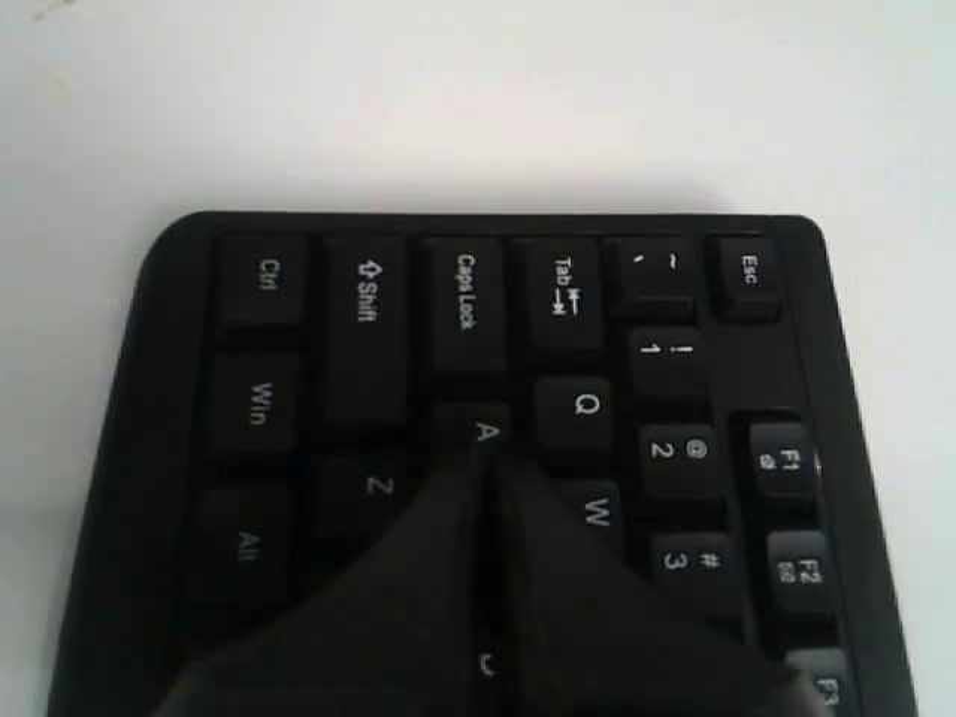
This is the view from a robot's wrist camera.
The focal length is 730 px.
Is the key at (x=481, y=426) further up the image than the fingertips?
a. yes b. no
a
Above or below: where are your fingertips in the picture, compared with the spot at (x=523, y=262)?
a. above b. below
b
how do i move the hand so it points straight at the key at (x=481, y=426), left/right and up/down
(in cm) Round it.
Left: 0 cm, then up: 1 cm.
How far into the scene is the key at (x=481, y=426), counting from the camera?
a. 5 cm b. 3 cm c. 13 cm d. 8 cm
c
